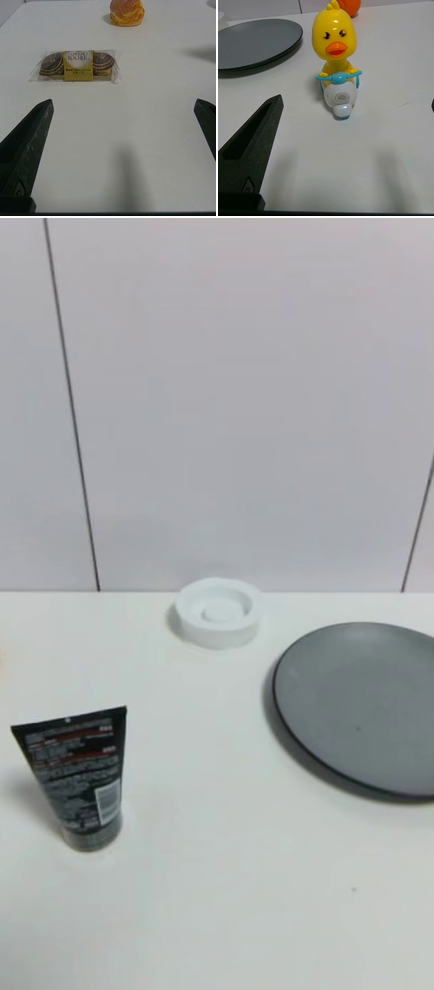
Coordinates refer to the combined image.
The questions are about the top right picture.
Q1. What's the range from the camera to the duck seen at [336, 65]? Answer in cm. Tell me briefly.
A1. Somewhere near 22.1 cm.

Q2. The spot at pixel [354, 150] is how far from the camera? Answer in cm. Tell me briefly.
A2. Roughly 20.3 cm.

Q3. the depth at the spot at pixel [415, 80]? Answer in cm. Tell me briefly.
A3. 28.7 cm or so.

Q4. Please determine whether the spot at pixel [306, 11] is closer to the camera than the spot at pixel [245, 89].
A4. No

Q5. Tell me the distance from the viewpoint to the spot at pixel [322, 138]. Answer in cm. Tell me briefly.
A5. About 22.2 cm from the camera.

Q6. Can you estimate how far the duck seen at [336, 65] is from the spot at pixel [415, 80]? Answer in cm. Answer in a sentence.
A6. It comes to 14.1 cm.

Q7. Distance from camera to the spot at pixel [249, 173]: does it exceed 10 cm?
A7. No

